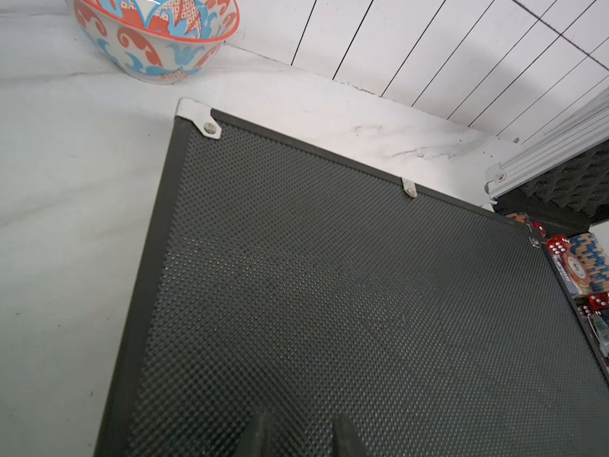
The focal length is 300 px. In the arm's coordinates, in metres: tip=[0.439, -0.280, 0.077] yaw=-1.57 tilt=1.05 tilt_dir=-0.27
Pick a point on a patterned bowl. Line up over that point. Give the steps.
Patterned bowl: pixel (136, 41)
Where the gripper would land: (273, 429)
Error right in the picture: about -0.089 m
Error up in the picture: about 0.210 m
Picture right, in the arm's axes = (cos(yaw), sin(yaw)) = (cos(-1.57), sin(-1.57)) = (0.001, -1.000)
Picture up, in the arm's axes = (-sin(yaw), cos(yaw)) = (1.000, 0.001)
Move = error right * picture right + error up * picture up = -0.089 * (0.001, -1.000) + 0.210 * (1.000, 0.001) = (0.210, 0.089) m
Goal = tip + move = (0.439, -0.280) + (0.210, 0.089) = (0.649, -0.191) m
Length of the move = sqrt(0.210^2 + 0.089^2) = 0.228 m
Already lined up (within 0.02 m)? 0.228 >= 0.02, so no
